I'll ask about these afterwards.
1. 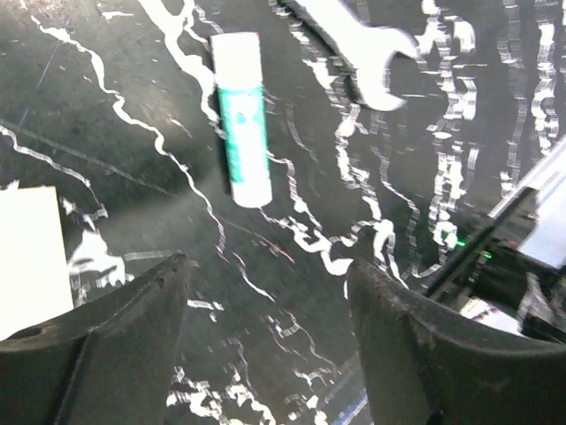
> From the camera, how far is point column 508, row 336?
7.3 centimetres or so.
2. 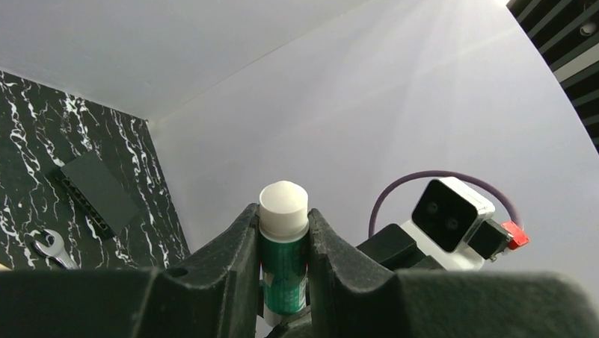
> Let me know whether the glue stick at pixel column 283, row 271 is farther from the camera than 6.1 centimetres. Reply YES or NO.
YES
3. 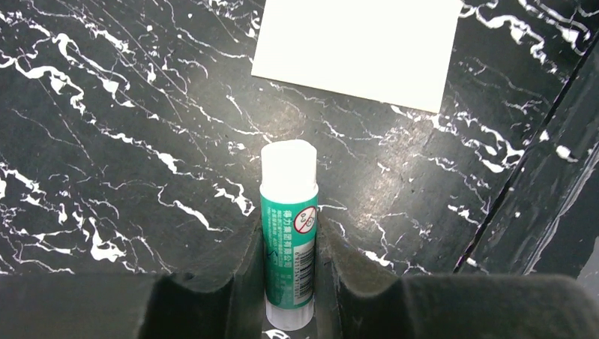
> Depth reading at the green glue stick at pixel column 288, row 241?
Roughly 10.9 centimetres from the viewpoint.
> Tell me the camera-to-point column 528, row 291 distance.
Somewhere near 3.2 centimetres.
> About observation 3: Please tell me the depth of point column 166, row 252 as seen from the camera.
36.4 centimetres from the camera.
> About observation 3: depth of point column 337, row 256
Roughly 8.9 centimetres.
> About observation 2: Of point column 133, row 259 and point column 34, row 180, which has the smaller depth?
Point column 34, row 180 is nearer.
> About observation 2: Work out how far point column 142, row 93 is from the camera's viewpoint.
Close to 81.3 centimetres.
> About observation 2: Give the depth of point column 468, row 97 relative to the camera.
I'd say 73.8 centimetres.
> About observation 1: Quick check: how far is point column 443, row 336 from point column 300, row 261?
They're about 19.1 centimetres apart.
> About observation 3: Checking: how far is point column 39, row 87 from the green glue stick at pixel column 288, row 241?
Estimated: 41.0 centimetres.
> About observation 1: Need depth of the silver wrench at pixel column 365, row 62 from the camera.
Roughly 22.0 centimetres from the viewpoint.
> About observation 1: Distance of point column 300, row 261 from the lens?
About 26.1 centimetres from the camera.
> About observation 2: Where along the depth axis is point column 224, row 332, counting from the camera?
That's 6.2 centimetres.
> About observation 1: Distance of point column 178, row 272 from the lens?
It's about 13.1 centimetres away.
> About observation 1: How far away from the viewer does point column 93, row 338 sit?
Around 7.0 centimetres.
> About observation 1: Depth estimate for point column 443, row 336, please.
Estimated at 7.1 centimetres.
